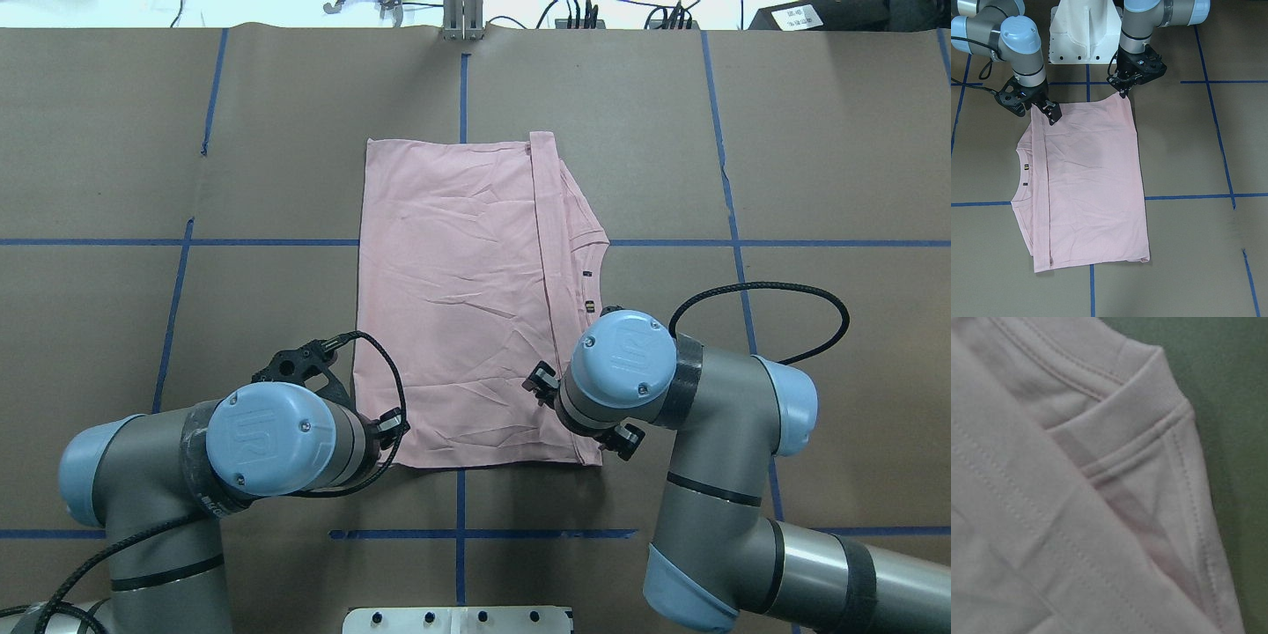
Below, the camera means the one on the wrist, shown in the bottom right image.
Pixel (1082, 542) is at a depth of 15.6 cm.
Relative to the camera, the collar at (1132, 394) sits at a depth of 15.6 cm.
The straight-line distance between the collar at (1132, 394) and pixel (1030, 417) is 3.5 cm.
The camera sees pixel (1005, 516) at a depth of 15.9 cm.
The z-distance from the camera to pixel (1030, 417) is 15.8 cm.
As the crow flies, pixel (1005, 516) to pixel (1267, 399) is 9.6 cm.
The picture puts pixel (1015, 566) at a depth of 15.8 cm.
